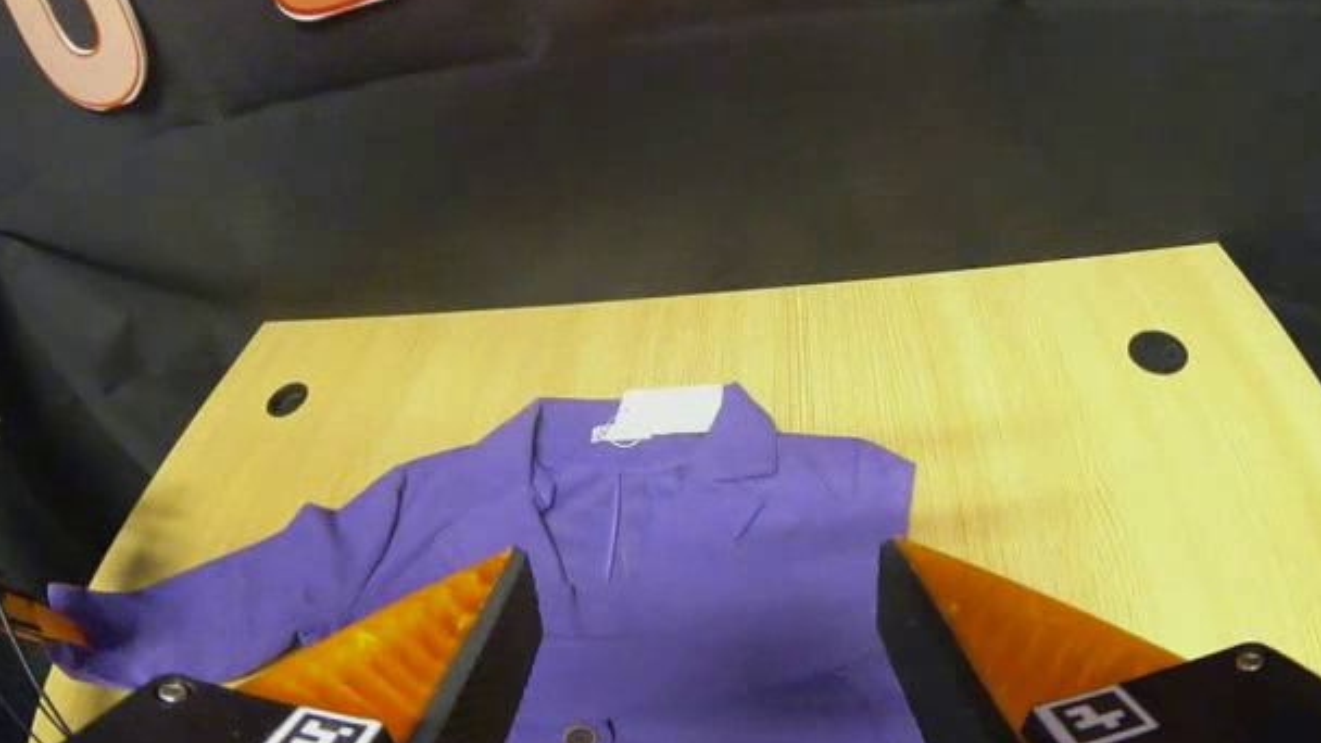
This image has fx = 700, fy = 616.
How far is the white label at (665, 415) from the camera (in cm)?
57.3
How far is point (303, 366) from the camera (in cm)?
71.3
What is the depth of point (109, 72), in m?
0.478
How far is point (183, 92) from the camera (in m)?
0.502
